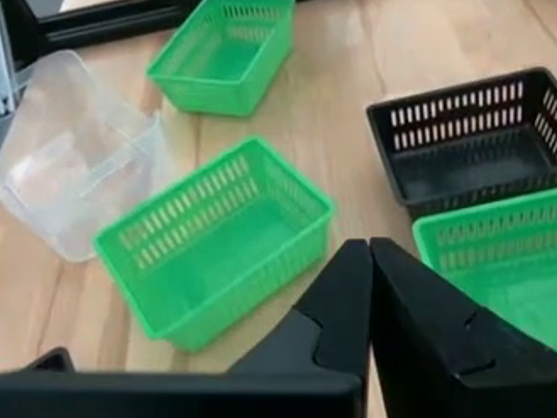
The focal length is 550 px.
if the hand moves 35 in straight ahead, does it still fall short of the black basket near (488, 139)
no
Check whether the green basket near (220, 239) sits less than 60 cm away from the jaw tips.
yes
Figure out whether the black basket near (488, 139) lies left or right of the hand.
To center on the black basket near (488, 139), the arm must translate right.
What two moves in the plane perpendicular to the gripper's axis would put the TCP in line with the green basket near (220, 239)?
The in-plane displacement from the gripper axis to the green basket near (220, 239) amounts to 3.4 in left and 6.3 in down.
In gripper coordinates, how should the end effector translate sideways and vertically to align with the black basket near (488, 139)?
The sideways and vertical offset from the gripper's axis to the black basket near (488, 139) is 5.6 in right and 3.6 in down.
